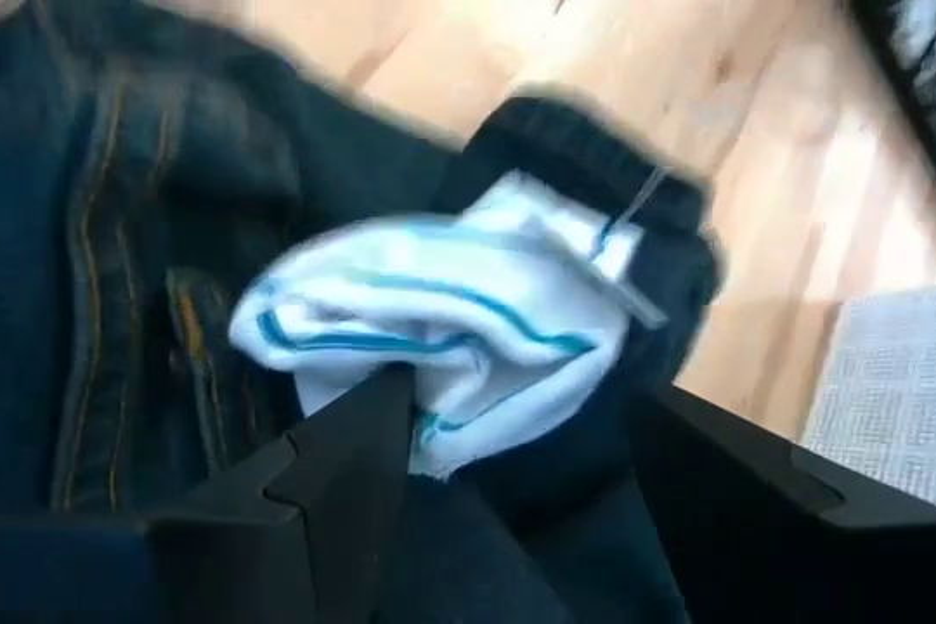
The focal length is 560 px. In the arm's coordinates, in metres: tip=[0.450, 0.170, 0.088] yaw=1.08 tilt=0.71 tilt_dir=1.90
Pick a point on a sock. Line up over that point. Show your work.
Sock: pixel (429, 442)
Going straight down, the gripper lands at: (372, 398)
Offset right in the image ≈ -0.007 m (measured parallel to the ground, though from here the point appears right of the landing spot)
Offset up in the image ≈ -0.008 m
Image right, in the arm's axes = (cos(yaw), sin(yaw)) = (cos(1.08), sin(1.08)) = (0.471, 0.882)
Image up, in the arm's axes = (-sin(yaw), cos(yaw)) = (-0.882, 0.471)
Move = offset right × image right + offset up × image up = -0.007 × (0.471, 0.882) + (-0.008) × (-0.882, 0.471) = (0.004, -0.010) m
Target = tip + move = (0.450, 0.170) + (0.004, -0.010) = (0.454, 0.160) m
Distance to move = √(0.004² + (-0.010)²) = 0.011 m
Lined up before the move (within 0.02 m)? 0.011 < 0.02, so yes
